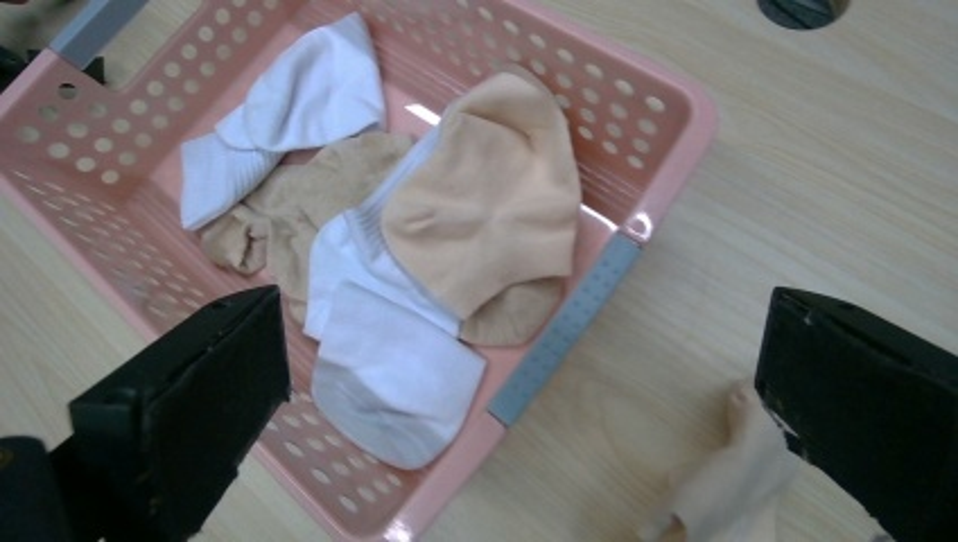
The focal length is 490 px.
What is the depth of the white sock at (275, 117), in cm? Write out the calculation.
True size ≈ 13.6 cm
Edge pixels: (183, 169), (374, 62)
Size in pixels = √((374 - 183)² + (169 - 62)²) = 219 px
Depth = focal length · true size / size in pixels = 490 · 13.6 / 219 = 30.4 cm
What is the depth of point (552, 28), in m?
0.21
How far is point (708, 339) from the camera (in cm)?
24.0
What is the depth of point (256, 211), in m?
0.29
